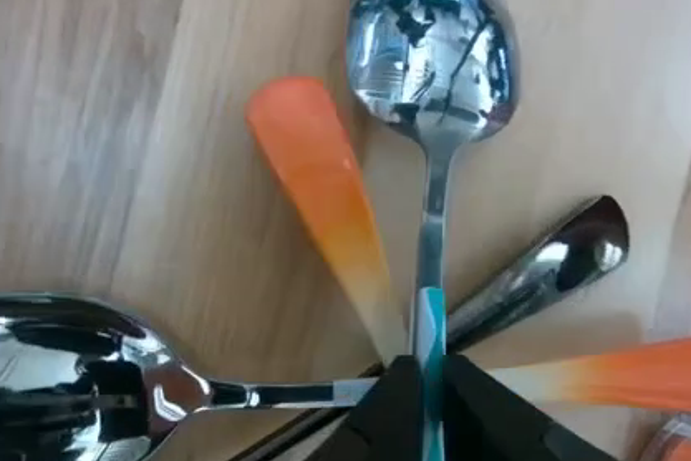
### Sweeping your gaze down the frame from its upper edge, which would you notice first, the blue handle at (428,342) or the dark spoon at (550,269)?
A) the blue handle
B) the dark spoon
B)

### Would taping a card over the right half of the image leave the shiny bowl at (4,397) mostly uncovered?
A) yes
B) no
A)

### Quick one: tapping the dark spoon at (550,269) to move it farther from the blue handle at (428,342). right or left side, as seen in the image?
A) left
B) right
A)

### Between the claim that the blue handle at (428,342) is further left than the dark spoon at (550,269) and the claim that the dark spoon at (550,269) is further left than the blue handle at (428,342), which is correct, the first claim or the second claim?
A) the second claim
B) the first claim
B)

